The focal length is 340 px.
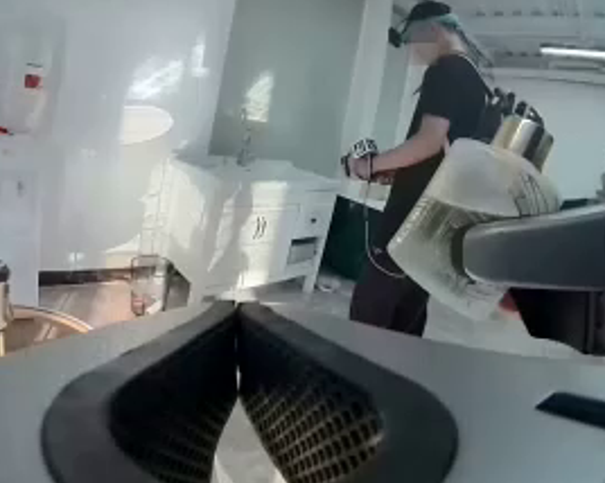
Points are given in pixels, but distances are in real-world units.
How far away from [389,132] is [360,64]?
3.119 feet

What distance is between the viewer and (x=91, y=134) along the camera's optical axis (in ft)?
4.677

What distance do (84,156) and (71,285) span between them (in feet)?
2.473

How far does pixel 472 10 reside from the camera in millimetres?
3471

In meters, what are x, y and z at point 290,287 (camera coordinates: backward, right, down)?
(-2.474, -0.083, 0.326)

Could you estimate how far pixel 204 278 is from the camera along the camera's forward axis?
172.8cm

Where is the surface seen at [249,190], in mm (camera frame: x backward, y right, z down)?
(-1699, -263, -250)

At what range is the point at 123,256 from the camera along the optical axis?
185.4cm

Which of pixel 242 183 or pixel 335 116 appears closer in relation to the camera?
pixel 242 183

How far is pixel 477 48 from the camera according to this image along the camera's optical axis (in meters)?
4.225

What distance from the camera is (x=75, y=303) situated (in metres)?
1.583

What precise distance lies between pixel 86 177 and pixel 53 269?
557 millimetres

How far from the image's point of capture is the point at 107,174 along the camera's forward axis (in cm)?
158.0

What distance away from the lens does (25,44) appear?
870mm

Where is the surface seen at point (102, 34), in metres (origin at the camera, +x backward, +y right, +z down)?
(-1.237, -0.956, -0.959)

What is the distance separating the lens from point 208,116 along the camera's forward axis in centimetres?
186.7

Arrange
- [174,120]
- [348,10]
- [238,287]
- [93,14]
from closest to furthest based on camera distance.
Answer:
[93,14]
[174,120]
[238,287]
[348,10]

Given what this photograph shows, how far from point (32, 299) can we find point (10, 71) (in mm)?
1020

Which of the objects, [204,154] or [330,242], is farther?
[330,242]

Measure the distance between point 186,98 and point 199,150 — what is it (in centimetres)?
33.4

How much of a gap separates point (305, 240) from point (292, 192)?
1.317ft

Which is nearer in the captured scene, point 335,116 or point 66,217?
point 66,217

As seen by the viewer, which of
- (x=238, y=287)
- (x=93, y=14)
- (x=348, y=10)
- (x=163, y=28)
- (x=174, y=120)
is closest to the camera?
(x=93, y=14)
